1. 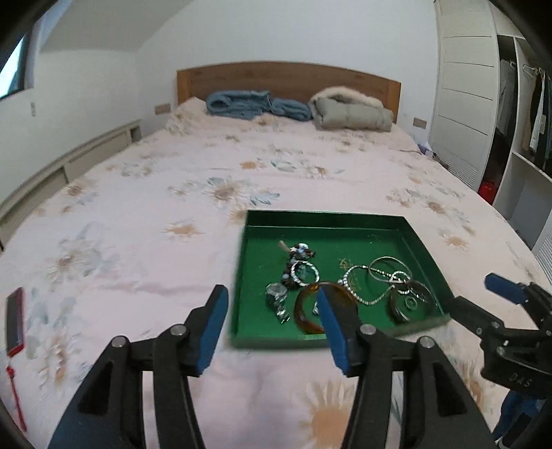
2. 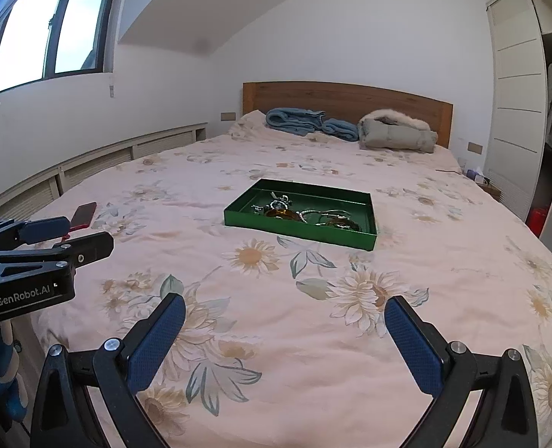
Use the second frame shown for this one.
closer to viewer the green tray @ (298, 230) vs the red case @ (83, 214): The green tray.
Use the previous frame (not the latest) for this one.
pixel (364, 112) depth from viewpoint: 1061 millimeters.
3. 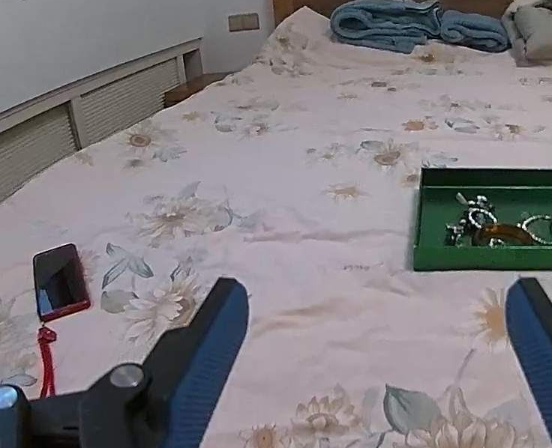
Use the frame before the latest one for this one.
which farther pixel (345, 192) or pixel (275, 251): Pixel (345, 192).
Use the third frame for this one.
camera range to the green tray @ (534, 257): 455 millimeters.
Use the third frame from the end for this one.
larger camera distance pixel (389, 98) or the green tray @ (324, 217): Pixel (389, 98).
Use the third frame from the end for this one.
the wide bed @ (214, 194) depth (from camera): 476 millimeters.
